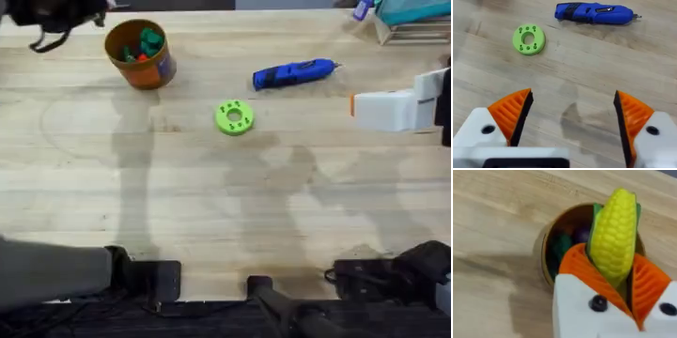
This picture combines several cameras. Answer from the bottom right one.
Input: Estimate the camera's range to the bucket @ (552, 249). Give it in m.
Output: approximately 0.336 metres
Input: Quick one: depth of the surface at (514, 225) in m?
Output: approximately 0.384 metres
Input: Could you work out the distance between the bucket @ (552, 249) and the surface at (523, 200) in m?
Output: approximately 0.116 metres
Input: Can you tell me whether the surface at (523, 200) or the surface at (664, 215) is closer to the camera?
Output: the surface at (523, 200)
